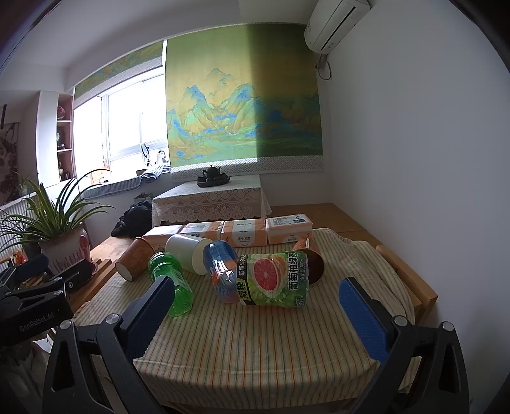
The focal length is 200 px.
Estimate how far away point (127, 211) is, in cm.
139.3
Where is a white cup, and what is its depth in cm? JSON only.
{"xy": [187, 251], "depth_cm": 36.2}
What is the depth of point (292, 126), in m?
1.664
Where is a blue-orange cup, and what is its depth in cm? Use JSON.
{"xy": [223, 270], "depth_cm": 28.9}
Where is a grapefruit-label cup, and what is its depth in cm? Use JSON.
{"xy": [273, 275], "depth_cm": 25.8}
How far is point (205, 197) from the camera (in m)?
1.172
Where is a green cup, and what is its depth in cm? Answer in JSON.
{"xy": [181, 296], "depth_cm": 26.8}
